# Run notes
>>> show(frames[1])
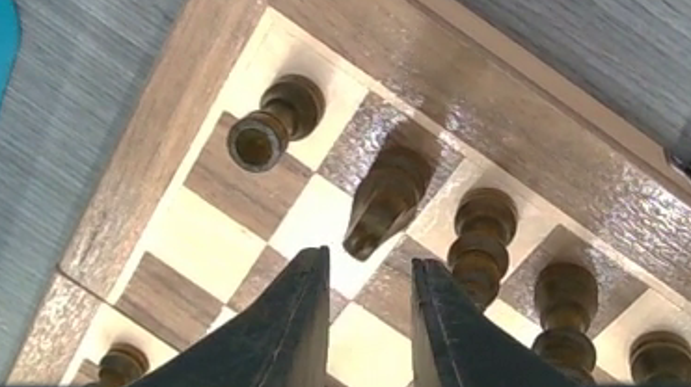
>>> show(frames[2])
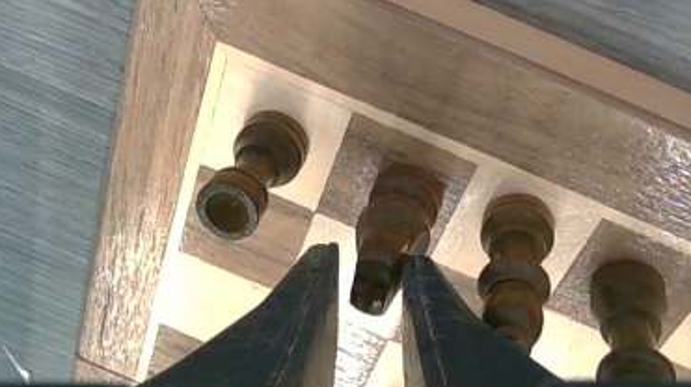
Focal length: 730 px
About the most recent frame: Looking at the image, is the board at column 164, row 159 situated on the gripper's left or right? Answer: It's left for the board at column 164, row 159.
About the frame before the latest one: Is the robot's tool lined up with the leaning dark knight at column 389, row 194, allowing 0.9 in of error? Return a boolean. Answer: True
